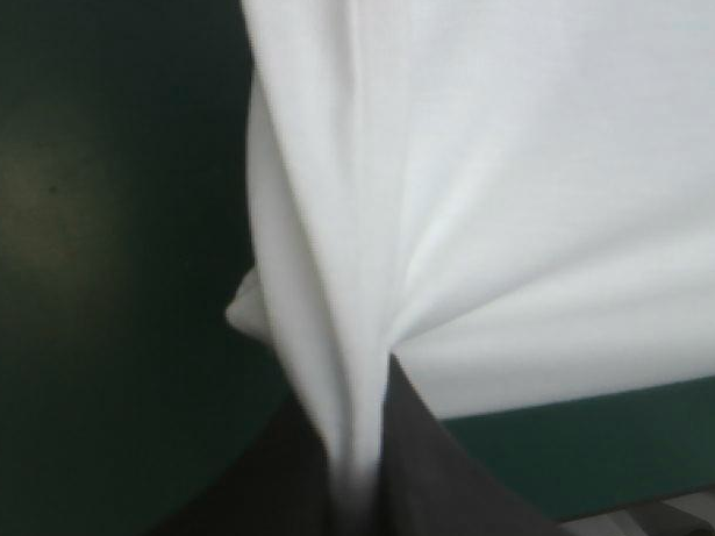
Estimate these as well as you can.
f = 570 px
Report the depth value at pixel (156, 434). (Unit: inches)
The depth is 7.6 in.
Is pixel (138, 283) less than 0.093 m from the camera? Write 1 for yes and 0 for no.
0
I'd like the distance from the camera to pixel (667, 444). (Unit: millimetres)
I'd estimate 215 mm.
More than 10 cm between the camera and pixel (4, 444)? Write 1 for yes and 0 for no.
1
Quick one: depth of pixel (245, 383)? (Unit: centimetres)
The camera is 19.3 cm from pixel (245, 383).
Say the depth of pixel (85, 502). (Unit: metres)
Depth: 0.197 m.
